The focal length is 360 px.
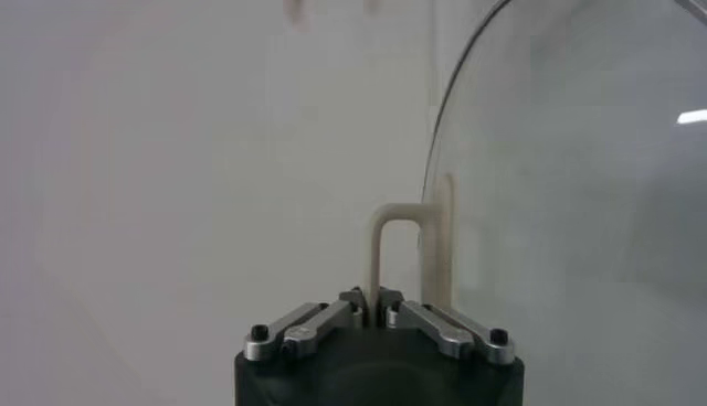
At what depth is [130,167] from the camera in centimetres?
56.4

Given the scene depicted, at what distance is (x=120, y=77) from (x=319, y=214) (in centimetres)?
37.1

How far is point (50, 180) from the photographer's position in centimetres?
56.1

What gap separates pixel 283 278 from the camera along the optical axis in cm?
57.9

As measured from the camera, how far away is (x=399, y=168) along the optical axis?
571mm

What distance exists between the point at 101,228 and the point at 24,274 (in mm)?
141

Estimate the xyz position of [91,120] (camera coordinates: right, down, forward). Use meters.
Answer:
(-0.409, -0.130, 0.557)

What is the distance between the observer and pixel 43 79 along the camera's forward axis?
0.551 m

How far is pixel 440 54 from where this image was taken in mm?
536

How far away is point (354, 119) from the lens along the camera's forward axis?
56.5cm

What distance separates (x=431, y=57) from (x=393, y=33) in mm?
69

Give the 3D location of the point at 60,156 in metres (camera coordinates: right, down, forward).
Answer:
(-0.459, -0.075, 0.559)

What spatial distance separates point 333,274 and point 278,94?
0.294 metres

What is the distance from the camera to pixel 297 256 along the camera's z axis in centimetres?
57.7

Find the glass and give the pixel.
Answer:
(574, 198)
